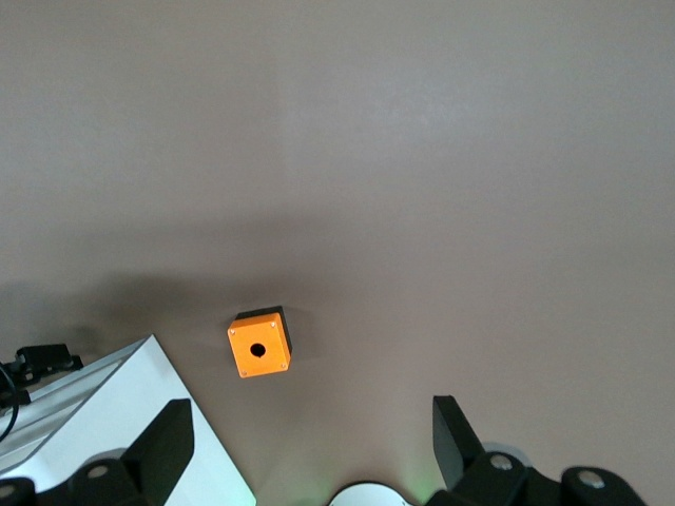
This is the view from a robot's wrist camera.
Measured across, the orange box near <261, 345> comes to 8 centimeters.
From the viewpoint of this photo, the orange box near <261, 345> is 60 centimeters away.
